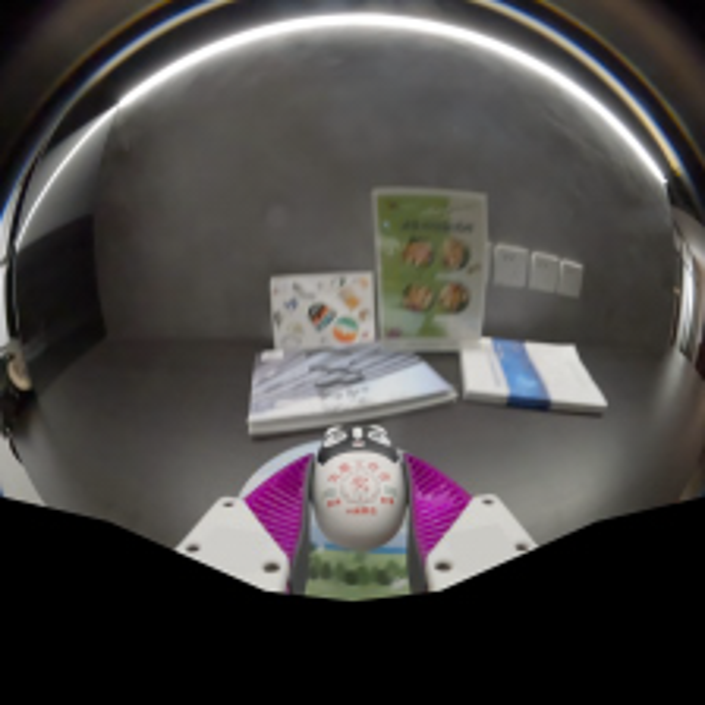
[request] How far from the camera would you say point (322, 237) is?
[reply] Depth: 0.533 meters.
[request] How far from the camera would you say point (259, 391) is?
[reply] Depth: 0.408 meters.
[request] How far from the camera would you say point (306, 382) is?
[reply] Depth: 0.435 meters.
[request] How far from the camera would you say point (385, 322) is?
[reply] Depth: 0.528 meters.
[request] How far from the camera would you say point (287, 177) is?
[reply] Depth: 0.479 meters.
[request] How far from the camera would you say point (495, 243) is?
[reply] Depth: 0.513 meters.
